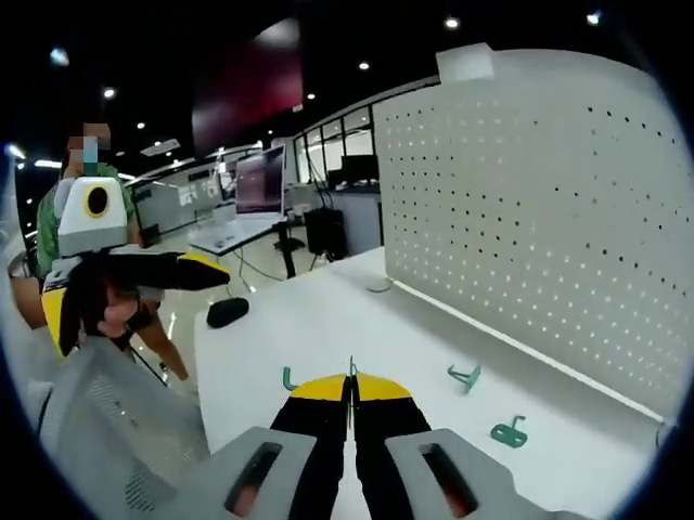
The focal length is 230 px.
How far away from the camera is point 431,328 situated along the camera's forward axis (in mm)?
347

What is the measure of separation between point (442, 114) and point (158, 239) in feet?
21.345

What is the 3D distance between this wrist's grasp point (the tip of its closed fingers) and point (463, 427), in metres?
0.173

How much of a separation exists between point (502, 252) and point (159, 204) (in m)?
6.498

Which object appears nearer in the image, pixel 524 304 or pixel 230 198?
pixel 524 304

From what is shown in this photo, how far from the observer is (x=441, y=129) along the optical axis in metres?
0.270

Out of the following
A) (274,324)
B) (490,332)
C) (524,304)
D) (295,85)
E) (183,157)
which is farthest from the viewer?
(183,157)

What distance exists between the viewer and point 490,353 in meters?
0.272

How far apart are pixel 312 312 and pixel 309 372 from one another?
14.9 cm

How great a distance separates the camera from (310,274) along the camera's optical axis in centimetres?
58.3

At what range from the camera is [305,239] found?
3.514 m

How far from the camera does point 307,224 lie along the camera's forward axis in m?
2.780

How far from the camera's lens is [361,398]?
80 millimetres

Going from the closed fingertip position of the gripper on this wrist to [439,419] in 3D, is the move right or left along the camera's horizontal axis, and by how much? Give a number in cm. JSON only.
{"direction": "right", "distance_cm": 8.8}

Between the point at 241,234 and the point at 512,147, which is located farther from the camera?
the point at 241,234

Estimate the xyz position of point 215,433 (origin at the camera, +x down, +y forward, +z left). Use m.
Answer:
(0.204, 0.189, 0.166)

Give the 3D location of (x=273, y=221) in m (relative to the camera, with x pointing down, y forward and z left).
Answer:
(-0.146, 0.681, 0.240)

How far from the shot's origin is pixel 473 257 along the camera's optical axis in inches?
12.09

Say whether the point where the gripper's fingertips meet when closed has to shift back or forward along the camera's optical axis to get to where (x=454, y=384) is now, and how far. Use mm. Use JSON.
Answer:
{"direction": "forward", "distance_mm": 114}

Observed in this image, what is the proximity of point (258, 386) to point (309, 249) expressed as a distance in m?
2.740

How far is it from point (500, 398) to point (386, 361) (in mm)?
167

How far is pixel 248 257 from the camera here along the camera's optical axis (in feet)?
10.140

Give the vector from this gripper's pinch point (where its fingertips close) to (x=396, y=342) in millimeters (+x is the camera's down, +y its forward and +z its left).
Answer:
(58, 203, -58)

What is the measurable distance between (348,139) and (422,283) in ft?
16.364

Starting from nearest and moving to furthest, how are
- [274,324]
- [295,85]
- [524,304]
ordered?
1. [524,304]
2. [274,324]
3. [295,85]

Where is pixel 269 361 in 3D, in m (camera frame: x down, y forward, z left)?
(0.142, 0.313, 0.123)

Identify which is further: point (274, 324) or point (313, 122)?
point (313, 122)
